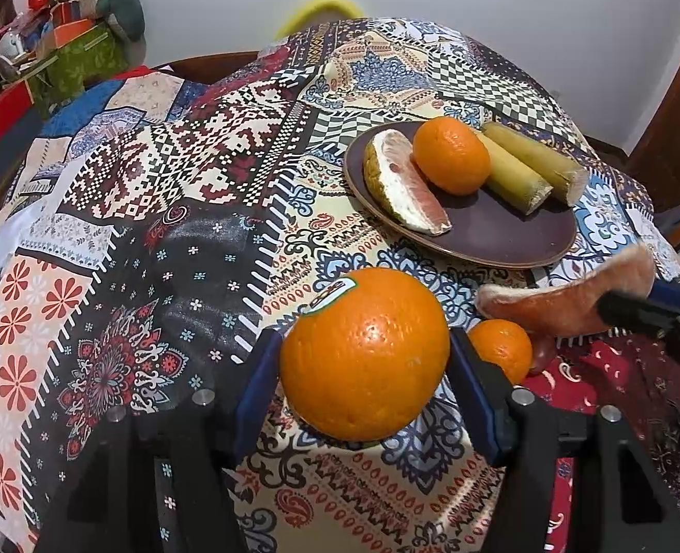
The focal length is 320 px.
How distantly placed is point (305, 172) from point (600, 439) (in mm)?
223

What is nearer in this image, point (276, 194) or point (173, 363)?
point (173, 363)

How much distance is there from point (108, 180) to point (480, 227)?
317mm

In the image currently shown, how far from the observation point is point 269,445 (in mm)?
121

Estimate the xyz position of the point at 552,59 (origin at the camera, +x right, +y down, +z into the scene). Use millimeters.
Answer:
(1083, -1108, 1080)

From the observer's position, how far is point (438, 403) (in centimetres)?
13.7

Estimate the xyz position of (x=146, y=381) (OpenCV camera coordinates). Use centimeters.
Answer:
(-9.4, 5.2, 12.7)

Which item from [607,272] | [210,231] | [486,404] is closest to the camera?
[486,404]

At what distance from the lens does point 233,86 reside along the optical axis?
1.369 ft

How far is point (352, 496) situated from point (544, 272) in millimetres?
186

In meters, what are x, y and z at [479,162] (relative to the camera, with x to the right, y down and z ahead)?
(0.099, -0.080, 0.201)

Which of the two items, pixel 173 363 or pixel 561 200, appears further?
pixel 561 200

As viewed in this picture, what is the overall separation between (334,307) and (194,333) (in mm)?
85

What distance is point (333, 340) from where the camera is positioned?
0.092 meters

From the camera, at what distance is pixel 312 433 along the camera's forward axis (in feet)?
0.414

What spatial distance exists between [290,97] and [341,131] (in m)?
0.094

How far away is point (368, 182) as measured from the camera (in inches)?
8.06

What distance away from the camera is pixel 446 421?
0.131 metres

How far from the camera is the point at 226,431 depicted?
71 mm

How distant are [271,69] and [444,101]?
0.292 m

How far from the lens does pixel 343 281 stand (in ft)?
0.351

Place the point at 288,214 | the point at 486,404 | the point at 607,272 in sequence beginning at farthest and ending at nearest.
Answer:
the point at 288,214, the point at 607,272, the point at 486,404

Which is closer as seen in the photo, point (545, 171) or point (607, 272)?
point (607, 272)
